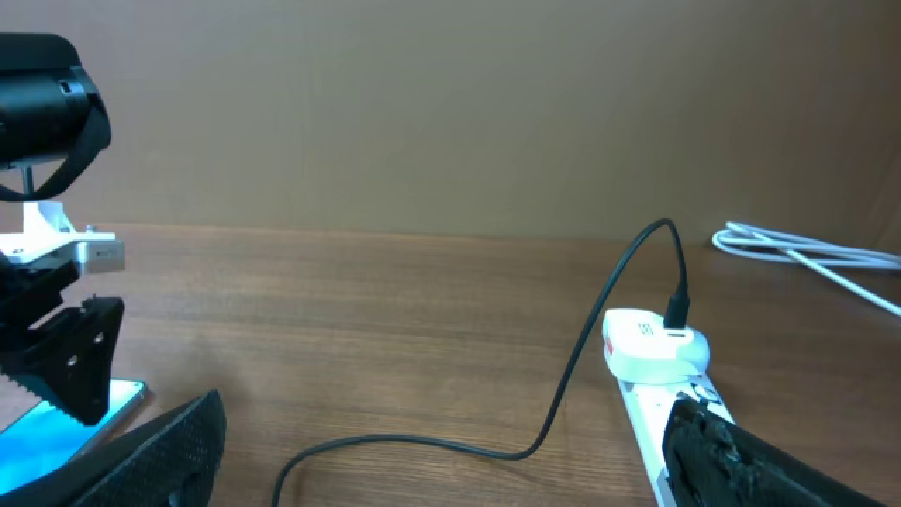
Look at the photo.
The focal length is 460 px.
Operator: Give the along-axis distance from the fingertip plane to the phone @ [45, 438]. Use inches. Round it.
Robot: approx. 6in
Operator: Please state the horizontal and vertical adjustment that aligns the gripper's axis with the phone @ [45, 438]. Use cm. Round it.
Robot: left: 28cm, down: 17cm
